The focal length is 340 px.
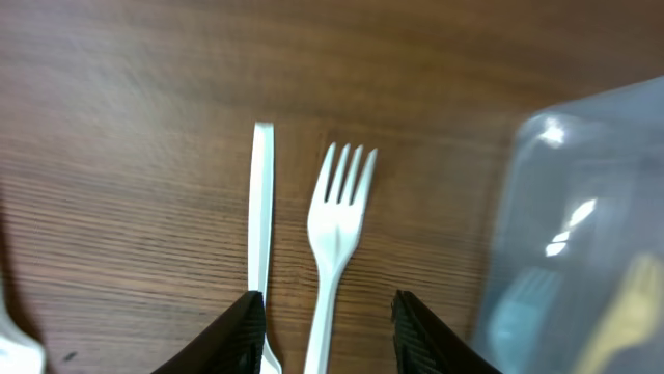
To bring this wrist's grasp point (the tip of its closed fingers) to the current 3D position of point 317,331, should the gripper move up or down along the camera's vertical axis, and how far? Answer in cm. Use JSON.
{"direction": "down", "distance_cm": 4.2}

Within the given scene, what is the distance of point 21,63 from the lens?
0.150 m

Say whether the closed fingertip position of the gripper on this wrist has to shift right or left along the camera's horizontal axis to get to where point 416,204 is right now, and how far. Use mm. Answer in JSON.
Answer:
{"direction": "right", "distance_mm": 45}

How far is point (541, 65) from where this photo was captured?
180 mm

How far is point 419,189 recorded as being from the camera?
0.583ft

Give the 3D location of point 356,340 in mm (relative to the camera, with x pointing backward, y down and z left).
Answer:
(-181, 82, -13)

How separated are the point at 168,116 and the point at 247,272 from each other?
85 mm

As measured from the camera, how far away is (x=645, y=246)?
197mm

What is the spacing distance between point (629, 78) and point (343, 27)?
0.535ft

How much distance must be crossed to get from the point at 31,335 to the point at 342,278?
153mm

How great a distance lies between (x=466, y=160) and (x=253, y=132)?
11.2cm

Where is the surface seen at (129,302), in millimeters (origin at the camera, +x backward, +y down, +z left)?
(-165, 57, 101)

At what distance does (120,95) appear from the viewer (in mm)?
156

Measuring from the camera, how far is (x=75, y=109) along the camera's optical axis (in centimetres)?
15.4

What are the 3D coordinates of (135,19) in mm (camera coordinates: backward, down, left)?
(-154, -78, 91)

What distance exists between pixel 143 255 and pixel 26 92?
3.53 inches

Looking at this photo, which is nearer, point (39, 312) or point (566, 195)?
point (39, 312)

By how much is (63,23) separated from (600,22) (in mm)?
269

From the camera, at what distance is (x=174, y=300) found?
168 mm

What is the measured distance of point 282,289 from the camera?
174mm

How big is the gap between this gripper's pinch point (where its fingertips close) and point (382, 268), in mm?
89

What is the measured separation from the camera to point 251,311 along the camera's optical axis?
0.081 metres

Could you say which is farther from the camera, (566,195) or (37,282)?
(566,195)

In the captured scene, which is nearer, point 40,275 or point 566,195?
point 40,275

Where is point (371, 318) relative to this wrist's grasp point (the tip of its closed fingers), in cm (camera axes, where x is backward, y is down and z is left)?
(-8.6, 3.7, -2.2)
